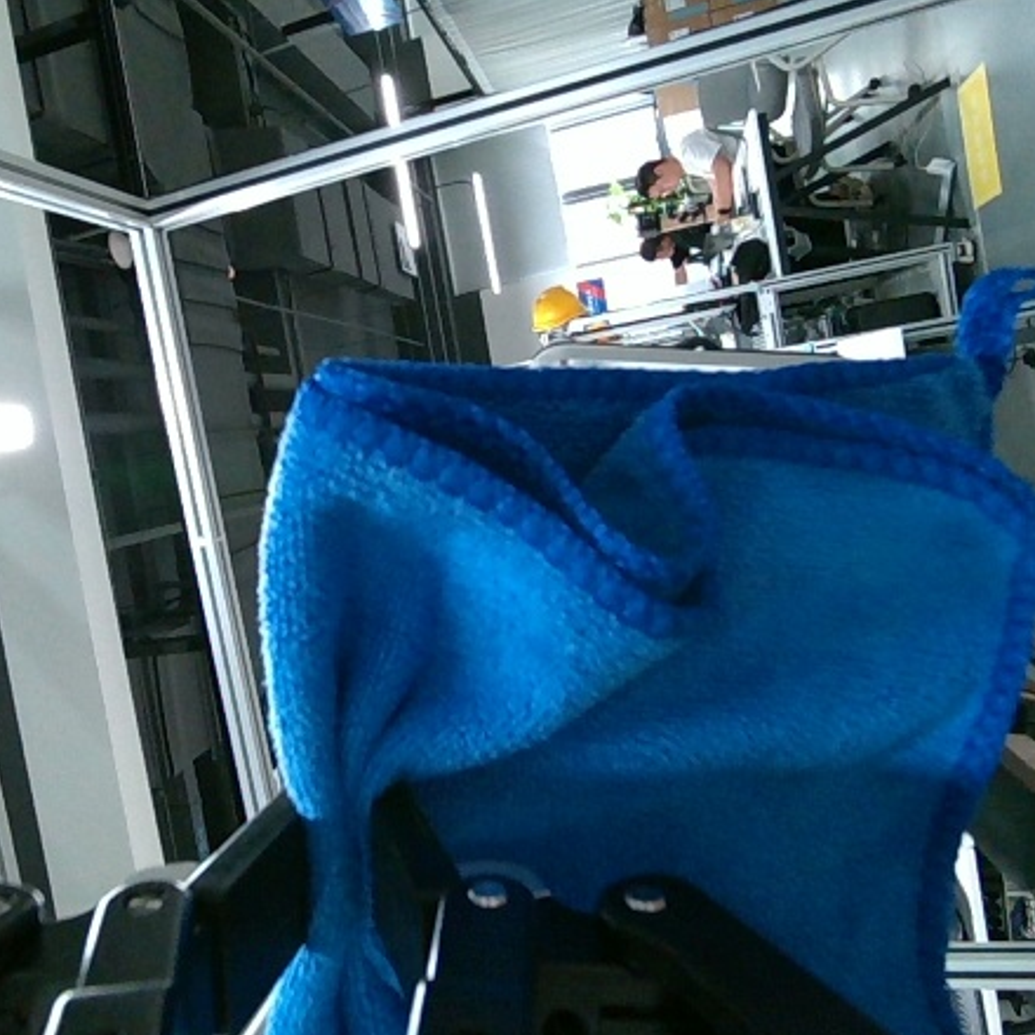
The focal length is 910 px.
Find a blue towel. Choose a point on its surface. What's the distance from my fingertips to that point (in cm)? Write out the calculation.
Where the fingertips would meet: pixel (345, 822), depth ≈ 16.4 cm
Blue towel: pixel (690, 626), depth ≈ 12.6 cm
Forward = object depth - fingertip depth = 12.6 - 16.4 = -3.8 cm
Right of the fingertips ≈ 5.0 cm
Down from the fingertips ≈ -4.1 cm
Distance = √(forward² + right² + down²) = √((-3.8)² + 5.0² + (-4.1)²) = 7.5 cm
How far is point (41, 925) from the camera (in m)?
0.11
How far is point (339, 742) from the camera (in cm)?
13.2
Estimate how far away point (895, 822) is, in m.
0.14
